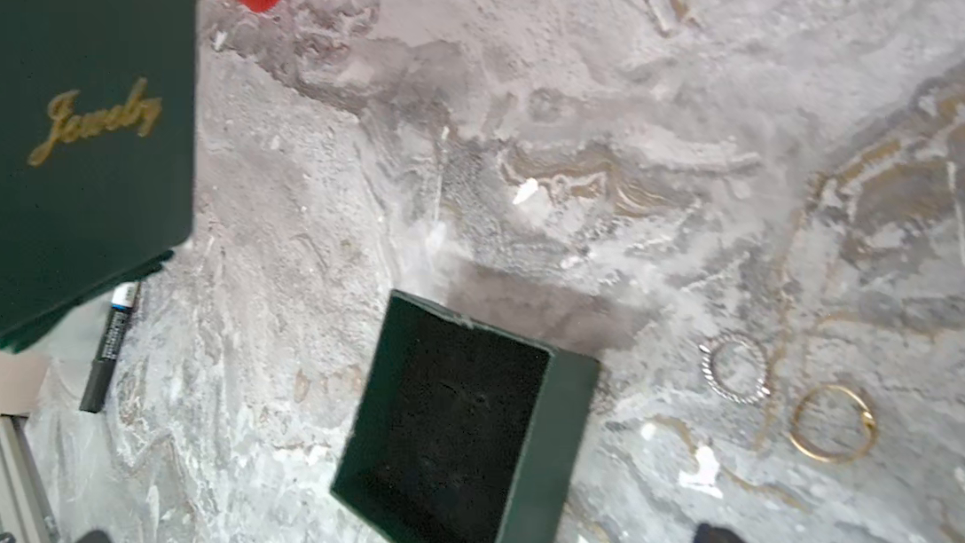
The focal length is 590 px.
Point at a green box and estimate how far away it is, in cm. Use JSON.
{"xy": [473, 412], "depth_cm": 22.5}
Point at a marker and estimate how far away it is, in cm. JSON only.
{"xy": [123, 311], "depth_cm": 49.4}
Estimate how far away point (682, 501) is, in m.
0.18
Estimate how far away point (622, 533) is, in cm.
19.2
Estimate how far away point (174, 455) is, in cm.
38.7
